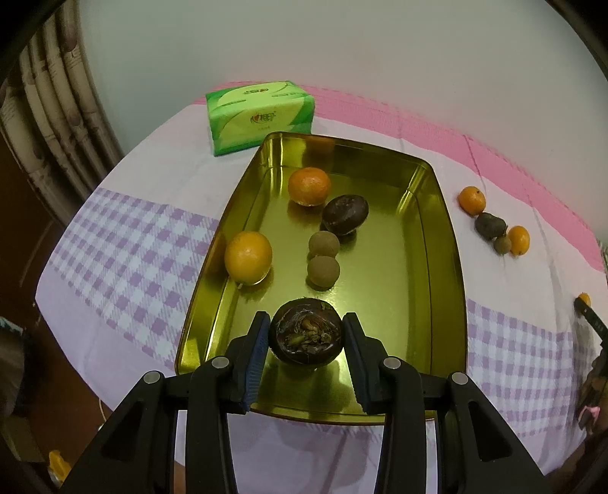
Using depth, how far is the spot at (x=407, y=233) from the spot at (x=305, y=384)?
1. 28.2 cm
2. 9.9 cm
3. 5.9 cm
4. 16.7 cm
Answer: 4. 16.7 cm
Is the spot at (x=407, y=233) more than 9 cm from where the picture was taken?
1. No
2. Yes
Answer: 2. Yes
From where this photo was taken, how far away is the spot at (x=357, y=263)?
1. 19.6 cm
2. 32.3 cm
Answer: 1. 19.6 cm
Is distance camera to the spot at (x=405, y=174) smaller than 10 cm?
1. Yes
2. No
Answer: 2. No
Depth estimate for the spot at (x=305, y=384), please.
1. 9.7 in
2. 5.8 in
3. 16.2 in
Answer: 2. 5.8 in
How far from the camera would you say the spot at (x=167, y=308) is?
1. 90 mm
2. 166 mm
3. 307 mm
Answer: 2. 166 mm
